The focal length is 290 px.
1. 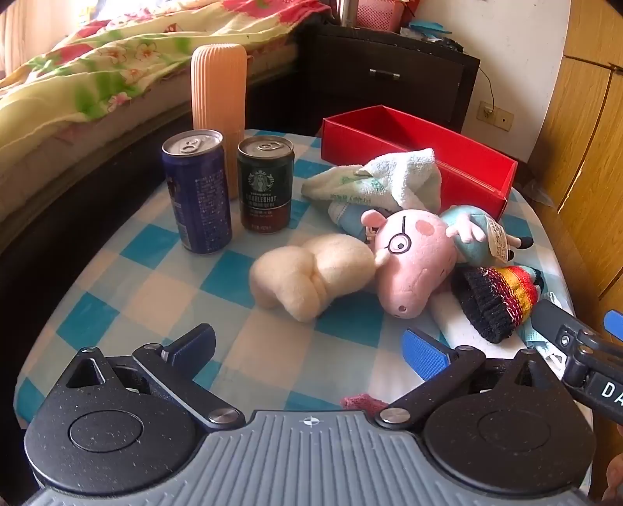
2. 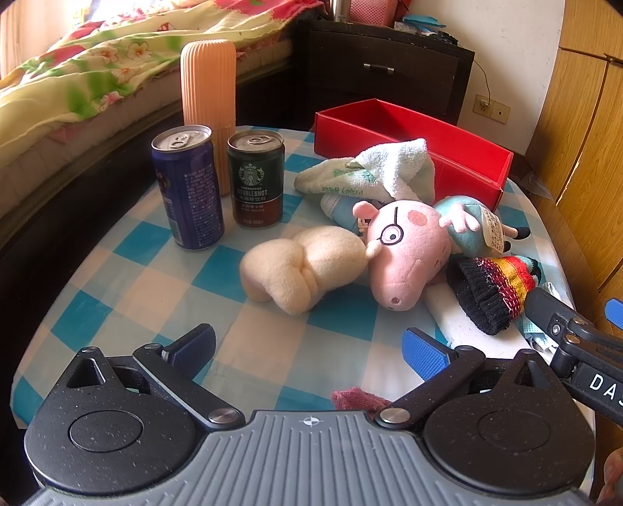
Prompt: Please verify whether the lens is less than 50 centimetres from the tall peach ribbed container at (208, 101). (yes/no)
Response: yes

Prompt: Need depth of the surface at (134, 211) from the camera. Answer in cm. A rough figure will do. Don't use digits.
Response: thirty centimetres

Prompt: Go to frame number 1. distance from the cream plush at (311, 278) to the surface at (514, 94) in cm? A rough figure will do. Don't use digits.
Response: one hundred twenty-seven centimetres

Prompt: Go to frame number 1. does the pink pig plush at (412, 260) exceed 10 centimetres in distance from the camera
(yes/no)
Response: yes

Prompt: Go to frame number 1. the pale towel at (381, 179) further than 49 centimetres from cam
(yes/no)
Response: no

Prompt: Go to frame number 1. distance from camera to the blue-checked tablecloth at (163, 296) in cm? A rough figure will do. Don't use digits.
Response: twenty-three centimetres

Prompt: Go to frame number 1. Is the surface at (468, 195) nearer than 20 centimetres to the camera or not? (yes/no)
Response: no

